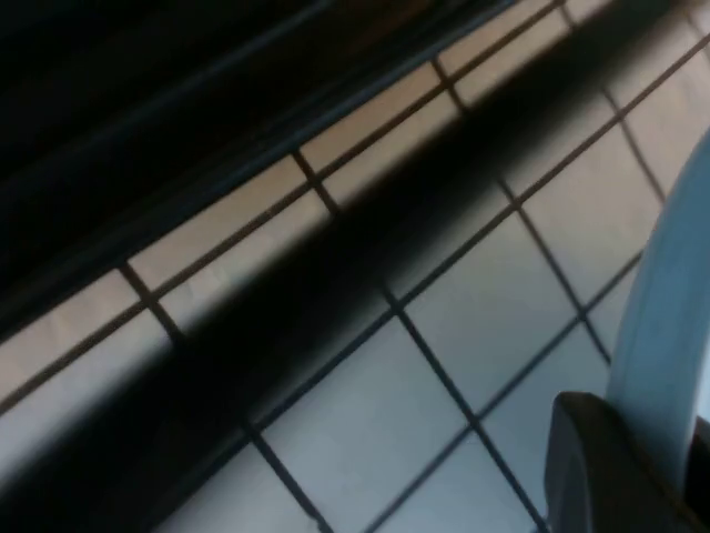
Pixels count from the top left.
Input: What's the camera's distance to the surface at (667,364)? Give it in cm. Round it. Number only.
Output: 10
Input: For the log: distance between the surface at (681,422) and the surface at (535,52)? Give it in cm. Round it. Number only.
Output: 19
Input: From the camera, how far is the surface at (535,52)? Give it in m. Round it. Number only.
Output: 0.26
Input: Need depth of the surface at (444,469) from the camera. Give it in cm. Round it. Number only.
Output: 24
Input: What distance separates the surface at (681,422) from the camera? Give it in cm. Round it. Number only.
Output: 10
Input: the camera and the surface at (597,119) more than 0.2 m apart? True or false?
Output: True.
